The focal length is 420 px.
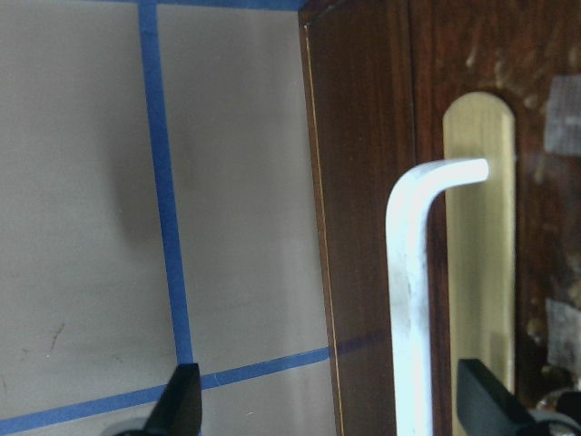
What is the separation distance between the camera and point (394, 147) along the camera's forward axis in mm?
191

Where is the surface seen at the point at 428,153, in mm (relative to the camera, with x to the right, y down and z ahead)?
(55, -26, 169)

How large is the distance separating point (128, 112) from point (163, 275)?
9.9cm

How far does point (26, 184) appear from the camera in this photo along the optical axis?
22.8 centimetres

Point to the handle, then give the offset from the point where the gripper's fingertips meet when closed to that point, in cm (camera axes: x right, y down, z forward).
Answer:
(408, 300), offset (2.5, -3.2, -2.6)

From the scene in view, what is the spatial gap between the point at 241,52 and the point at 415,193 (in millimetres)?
174

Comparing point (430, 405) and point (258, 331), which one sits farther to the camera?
point (258, 331)

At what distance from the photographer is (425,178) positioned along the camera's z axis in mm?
129

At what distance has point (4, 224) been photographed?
228 millimetres

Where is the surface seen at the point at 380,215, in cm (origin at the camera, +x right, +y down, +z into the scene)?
(4.5, -0.2, 21.3)

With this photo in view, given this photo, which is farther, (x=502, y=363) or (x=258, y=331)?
(x=258, y=331)

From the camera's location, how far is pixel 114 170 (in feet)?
0.795

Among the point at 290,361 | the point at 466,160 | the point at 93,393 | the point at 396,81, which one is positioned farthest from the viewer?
the point at 290,361

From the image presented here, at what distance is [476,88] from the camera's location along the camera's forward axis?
5.52 inches

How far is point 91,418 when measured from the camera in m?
0.259

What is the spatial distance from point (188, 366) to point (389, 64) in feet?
0.480

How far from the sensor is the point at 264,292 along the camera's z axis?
286 mm

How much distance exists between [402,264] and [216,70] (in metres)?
0.178
